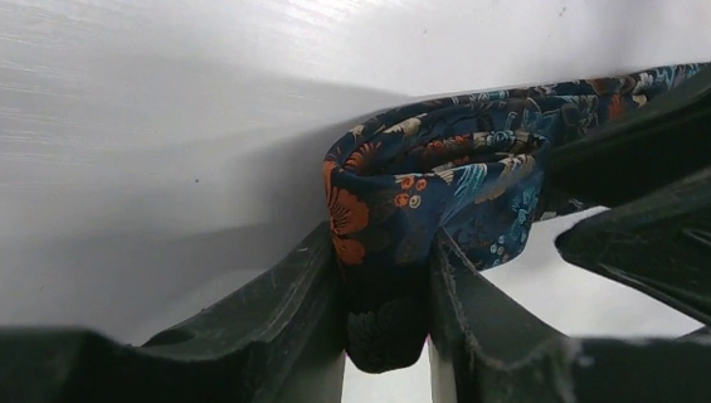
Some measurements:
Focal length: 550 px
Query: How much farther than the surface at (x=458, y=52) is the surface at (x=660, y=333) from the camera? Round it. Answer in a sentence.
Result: The surface at (x=660, y=333) sits 22 centimeters further back.
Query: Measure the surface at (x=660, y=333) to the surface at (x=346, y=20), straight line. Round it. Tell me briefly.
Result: 37 centimeters
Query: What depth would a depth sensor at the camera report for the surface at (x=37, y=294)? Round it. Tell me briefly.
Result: 12 centimeters from the camera.
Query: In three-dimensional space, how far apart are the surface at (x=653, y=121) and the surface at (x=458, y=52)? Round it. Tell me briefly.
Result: About 8 centimeters, straight-line.
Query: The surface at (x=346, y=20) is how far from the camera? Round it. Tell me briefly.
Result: Depth: 15 centimeters.
